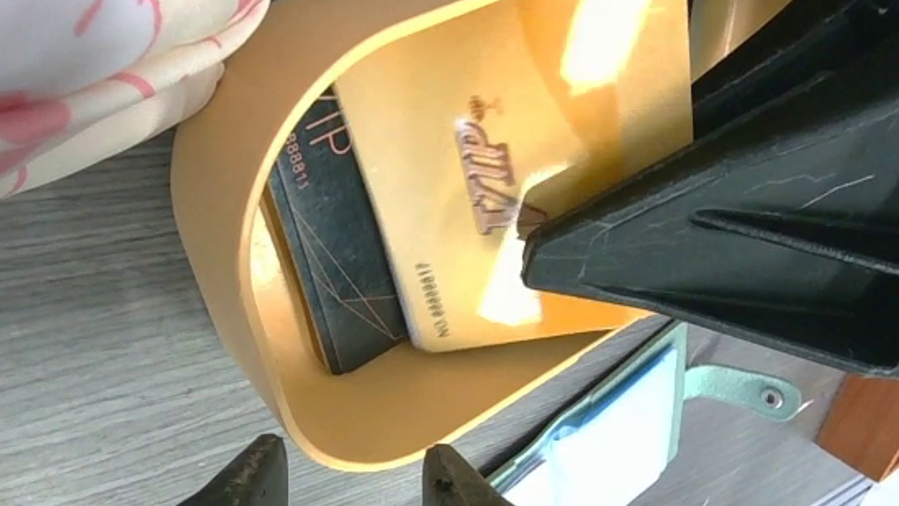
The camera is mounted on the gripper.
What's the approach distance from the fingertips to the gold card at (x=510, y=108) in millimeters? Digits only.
47
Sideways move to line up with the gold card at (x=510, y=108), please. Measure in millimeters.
32 right
